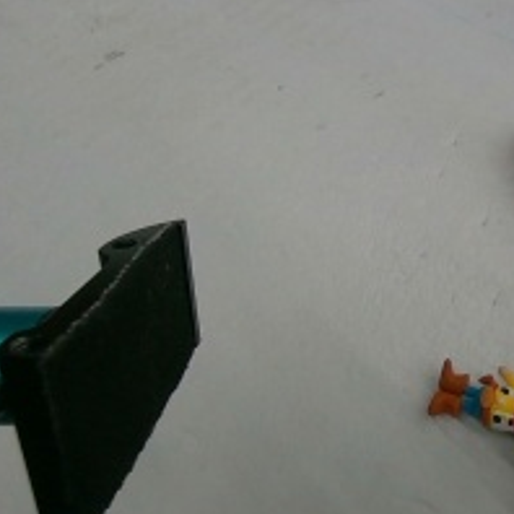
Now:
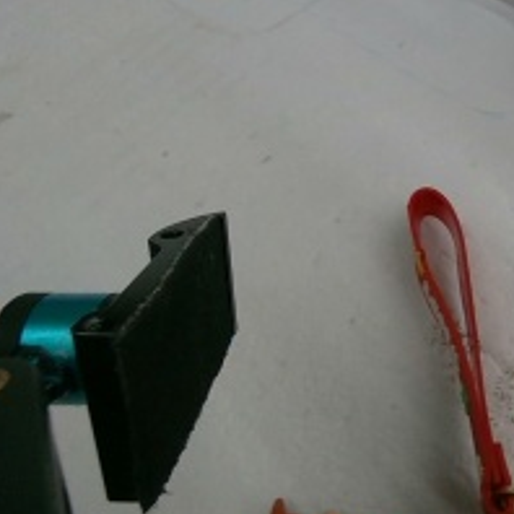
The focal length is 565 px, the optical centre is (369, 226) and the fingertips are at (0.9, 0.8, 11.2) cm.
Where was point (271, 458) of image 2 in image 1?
[426, 333]
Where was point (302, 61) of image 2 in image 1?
[400, 22]
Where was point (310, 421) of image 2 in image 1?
[459, 303]
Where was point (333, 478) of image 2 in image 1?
[491, 350]
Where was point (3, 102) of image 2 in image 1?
[115, 43]
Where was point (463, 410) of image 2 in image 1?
out of view
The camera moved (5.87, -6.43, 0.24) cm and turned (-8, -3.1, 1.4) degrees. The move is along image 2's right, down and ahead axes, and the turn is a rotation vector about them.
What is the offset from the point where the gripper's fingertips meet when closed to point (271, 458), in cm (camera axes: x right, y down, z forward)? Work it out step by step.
Same point in image 1: (426, 333)
Lens distortion: small
Without the rotation = (426, 333) rotated by (8, 3.1, -1.4) degrees = (458, 252)
Parallax in y = 252 - 458 = -206 px
Pixels from centre = 252 - 226 = 26 px
Depth = (focal length * move down - pixels from centre * move ahead) / parallax = (565 * (-6.43) - 26 * 0.24) / (-206) = (-3632.95 - 6.24) / (-206) = -3639.19 / (-206) = 17.7 cm
Right of the camera = (x - centre x) * depth / focal length = (271 - 369) * 17.7 / 565 = -3.1 cm
Down from the camera = (y - centre y) * depth / focal length = (458 - 226) * 17.7 / 565 = 7.3 cm
From the fingertips = (right, down, depth) - fingertips = (-3.1, 7.3, 17.7) - (0.9, 0.8, 11.2) = (-4.0, 6.5, 6.5) cm
Would the fingertips close on that exact spot? no
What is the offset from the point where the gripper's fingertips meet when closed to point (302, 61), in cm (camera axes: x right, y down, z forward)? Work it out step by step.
Same point in image 1: (400, 22)
Lens distortion: small
Without the rotation = (400, 22) rotated by (8, 3.1, -1.4) degrees = (427, -75)
Parallax in y = -75 - 61 = -136 px
Pixels from centre = -75 - 226 = -301 px
Depth = (focal length * move down - pixels from centre * move ahead) / parallax = (565 * (-6.43) - (-301) * 0.24) / (-136) = (-3632.95 - (-72.24)) / (-136) = -3560.71 / (-136) = 26.2 cm
Right of the camera = (x - centre x) * depth / focal length = (302 - 369) * 26.2 / 565 = -3.1 cm
Down from the camera = (y - centre y) * depth / focal length = (61 - 226) * 26.2 / 565 = -7.7 cm
From the fingertips = (right, down, depth) - fingertips = (-3.1, -7.7, 26.2) - (0.9, 0.8, 11.2) = (-4.0, -8.5, 15.0) cm
Would the fingertips close on that exact spot? no
